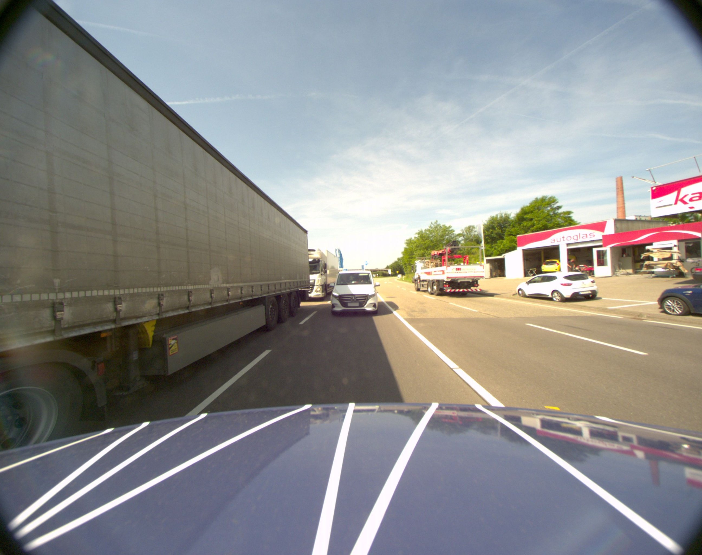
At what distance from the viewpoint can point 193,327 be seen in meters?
4.68

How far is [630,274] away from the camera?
19723mm

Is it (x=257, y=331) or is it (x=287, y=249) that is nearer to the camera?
(x=257, y=331)

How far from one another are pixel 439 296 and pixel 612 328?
461 inches

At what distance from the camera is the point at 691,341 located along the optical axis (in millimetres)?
5562

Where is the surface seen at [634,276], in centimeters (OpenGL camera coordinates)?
(2159, 31, -1884)

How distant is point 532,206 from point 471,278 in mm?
29055

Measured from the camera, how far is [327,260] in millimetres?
17721

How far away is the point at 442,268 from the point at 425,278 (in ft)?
15.5

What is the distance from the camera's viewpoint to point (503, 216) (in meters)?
41.3

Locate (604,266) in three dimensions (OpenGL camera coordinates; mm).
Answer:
(20401, 1095, -19912)

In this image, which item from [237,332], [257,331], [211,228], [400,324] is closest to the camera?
[211,228]

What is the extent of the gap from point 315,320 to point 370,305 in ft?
7.34

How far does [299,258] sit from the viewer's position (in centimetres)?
1095

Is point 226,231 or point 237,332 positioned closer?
point 226,231

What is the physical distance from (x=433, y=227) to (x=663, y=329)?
48751mm

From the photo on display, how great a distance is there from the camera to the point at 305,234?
1238 cm

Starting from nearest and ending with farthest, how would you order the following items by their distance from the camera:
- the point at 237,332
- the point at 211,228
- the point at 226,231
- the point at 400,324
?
the point at 211,228 → the point at 226,231 → the point at 237,332 → the point at 400,324

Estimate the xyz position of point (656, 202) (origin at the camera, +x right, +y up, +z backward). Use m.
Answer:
(15.07, 3.82, -12.20)

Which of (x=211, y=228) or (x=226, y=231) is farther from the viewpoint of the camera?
(x=226, y=231)

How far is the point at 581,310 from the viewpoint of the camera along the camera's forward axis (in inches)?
392

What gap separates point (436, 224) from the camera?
53142 mm

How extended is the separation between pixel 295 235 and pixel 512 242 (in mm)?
38289
